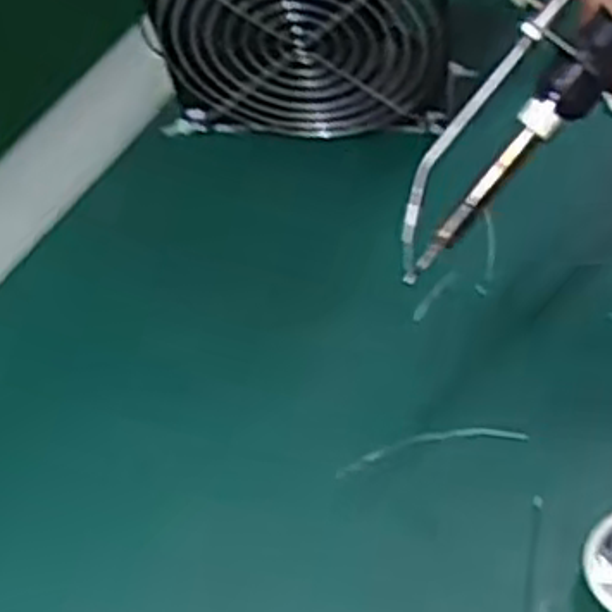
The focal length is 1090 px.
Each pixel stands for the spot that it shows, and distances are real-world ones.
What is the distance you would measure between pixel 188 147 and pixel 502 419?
0.195 m

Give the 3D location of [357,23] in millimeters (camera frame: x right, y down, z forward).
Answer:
(21, -112, 436)

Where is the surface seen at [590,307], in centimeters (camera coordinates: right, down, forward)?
(11.8, 0.1, 44.1)

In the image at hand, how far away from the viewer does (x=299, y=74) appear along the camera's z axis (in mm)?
465

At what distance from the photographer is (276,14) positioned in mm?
437

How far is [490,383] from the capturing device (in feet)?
1.396

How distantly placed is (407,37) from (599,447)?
0.180 m

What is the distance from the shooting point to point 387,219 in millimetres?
465

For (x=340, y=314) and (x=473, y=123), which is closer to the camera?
(x=473, y=123)

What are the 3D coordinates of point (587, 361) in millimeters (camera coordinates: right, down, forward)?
(113, 22, 429)

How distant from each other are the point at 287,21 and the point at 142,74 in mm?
100

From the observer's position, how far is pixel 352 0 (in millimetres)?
427

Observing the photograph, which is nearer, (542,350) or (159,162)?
(542,350)

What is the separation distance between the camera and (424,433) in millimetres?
427

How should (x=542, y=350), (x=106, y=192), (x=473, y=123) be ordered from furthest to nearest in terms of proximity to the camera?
1. (x=106, y=192)
2. (x=542, y=350)
3. (x=473, y=123)

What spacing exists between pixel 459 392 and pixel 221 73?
0.170 m

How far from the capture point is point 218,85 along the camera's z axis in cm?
47.8

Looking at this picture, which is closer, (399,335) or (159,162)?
(399,335)

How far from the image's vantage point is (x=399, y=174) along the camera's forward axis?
0.480 metres

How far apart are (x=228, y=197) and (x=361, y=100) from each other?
71 millimetres

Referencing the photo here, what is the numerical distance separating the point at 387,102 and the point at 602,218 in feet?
0.347

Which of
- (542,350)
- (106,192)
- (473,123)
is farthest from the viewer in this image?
(106,192)

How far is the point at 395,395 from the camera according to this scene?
434 mm
